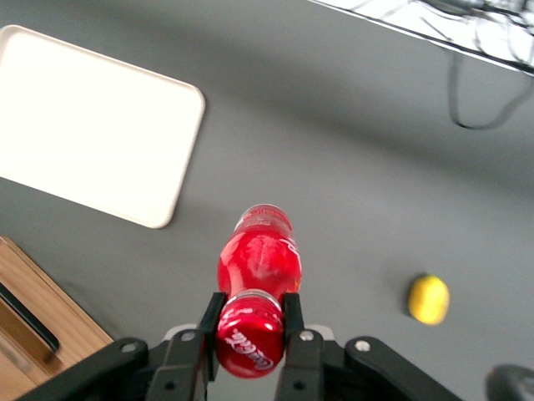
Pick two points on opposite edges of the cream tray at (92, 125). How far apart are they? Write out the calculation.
True size ~ 27.2 cm
Edges: (60, 197), (109, 57)
Apparent size = sqrt((109 - 60)**2 + (197 - 57)**2) = 148 px
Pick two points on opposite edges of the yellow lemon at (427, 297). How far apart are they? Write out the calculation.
True size ~ 8.6 cm
Edges: (420, 322), (435, 276)
Apparent size = sqrt((435 - 420)**2 + (322 - 276)**2) = 48 px
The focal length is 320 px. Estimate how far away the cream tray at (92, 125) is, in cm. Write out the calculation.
Distance = focal length * true size / apparent size = 320 * 27.2 / 148 = 58.8 cm
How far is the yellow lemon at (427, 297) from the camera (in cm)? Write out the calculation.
Distance = focal length * true size / apparent size = 320 * 8.6 / 48 = 57.3 cm
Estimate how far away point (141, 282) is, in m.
0.614
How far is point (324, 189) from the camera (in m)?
0.588
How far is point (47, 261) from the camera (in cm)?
61.1
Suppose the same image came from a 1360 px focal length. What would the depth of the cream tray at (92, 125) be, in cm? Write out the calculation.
Distance = focal length * true size / apparent size = 1360 * 27.2 / 148 = 249.9 cm
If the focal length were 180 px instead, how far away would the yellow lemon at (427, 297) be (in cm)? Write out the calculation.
Distance = focal length * true size / apparent size = 180 * 8.6 / 48 = 32.2 cm
